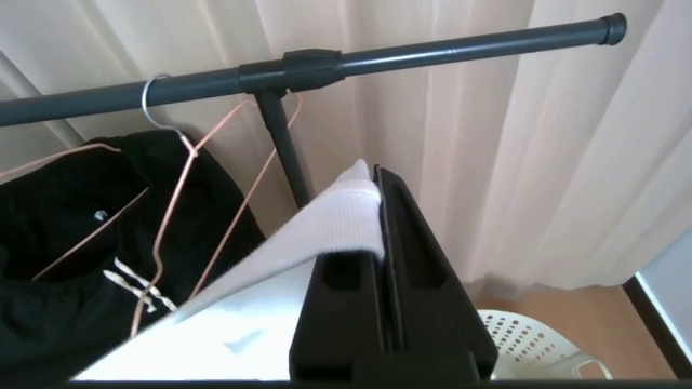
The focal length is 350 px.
I want to know how far pixel (518, 47) is from the camera.
I'd say 28.5 cm.
Can you see whether pixel (300, 84) or pixel (642, 247) is farther from the camera?
Pixel (642, 247) is further away.
Using depth, how far is pixel (103, 286) from pixel (659, 295)?
Approximately 157.3 cm.
So how far away from us is pixel (563, 81) in this picture?
Somewhere near 60.6 cm.
How far does pixel (659, 295) lie from the point of view of this shot?
117.6 cm.
Compare pixel (74, 99) with pixel (103, 286): which one is closer to the camera?
pixel (74, 99)
Estimate the true distance between pixel (642, 247) and pixel (74, 99).
That's roughly 144.4 cm.
Find the distance between pixel (563, 81) and pixel (300, 84).
Best guess: 51.8 cm.
